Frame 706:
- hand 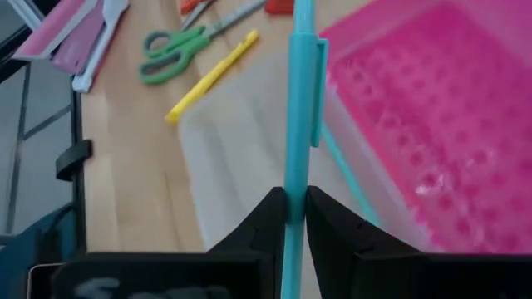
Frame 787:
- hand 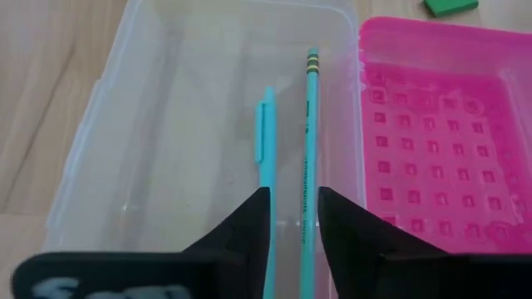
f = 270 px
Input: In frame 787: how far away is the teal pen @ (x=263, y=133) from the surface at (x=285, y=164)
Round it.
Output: About 2cm
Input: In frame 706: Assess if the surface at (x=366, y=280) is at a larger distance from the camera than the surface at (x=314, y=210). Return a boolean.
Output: False
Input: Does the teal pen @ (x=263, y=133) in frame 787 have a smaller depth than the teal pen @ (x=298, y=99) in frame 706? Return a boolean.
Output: False
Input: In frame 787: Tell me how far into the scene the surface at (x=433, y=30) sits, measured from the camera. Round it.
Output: About 17cm
